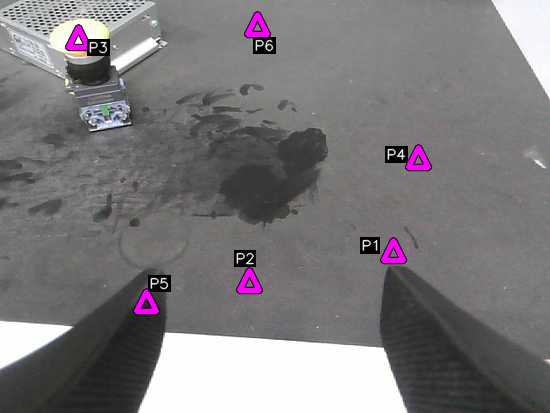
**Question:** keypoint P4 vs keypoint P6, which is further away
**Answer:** keypoint P6

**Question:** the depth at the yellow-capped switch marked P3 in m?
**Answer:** 0.292 m

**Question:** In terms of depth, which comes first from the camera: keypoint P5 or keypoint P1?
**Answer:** keypoint P5

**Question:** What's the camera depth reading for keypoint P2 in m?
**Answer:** 0.259 m

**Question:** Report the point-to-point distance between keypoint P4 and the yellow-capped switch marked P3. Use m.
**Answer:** 0.260 m

